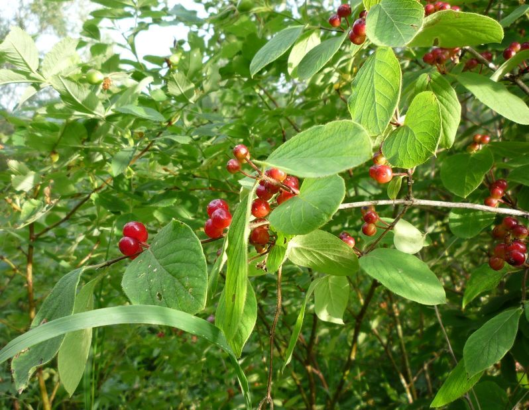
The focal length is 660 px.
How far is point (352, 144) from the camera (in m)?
0.196
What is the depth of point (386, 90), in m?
0.233
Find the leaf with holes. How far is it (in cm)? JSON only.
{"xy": [170, 271], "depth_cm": 21.7}
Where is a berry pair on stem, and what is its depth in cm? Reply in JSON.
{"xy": [133, 239], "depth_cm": 25.4}
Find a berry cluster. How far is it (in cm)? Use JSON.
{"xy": [356, 26], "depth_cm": 27.5}
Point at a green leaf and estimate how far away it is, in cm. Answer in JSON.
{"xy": [237, 266], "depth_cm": 20.0}
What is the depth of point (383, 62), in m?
0.239
